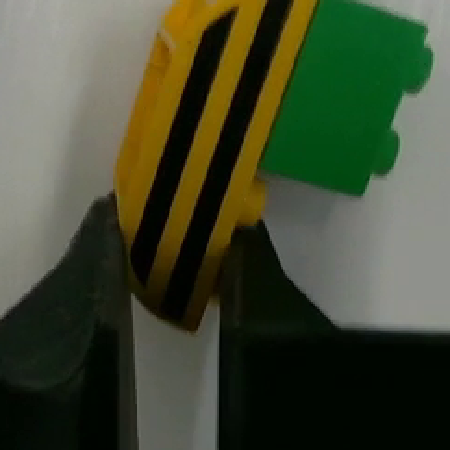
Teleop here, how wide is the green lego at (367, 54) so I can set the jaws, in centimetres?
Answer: 1.8 cm
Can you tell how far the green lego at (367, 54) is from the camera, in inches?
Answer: 4.6 in
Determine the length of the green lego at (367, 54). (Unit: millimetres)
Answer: 30 mm
